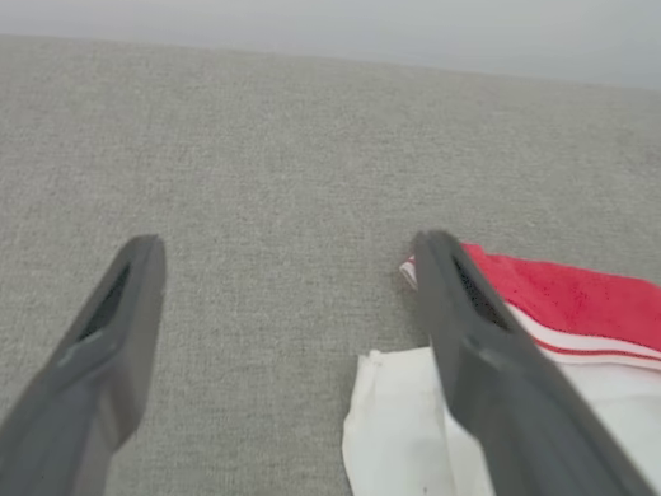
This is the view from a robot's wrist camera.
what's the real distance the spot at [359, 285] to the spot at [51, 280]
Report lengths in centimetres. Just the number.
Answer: 13.3
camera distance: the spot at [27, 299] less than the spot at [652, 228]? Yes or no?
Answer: Yes
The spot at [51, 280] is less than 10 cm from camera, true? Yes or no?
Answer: No
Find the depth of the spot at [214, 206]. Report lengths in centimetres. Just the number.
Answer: 30.5
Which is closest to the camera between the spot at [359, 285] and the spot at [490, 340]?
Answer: spot at [490, 340]
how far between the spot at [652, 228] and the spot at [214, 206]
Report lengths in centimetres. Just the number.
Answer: 21.8
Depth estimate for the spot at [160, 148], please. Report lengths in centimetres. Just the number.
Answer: 33.1
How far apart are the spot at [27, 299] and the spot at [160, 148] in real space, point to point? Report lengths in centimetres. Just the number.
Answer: 10.9
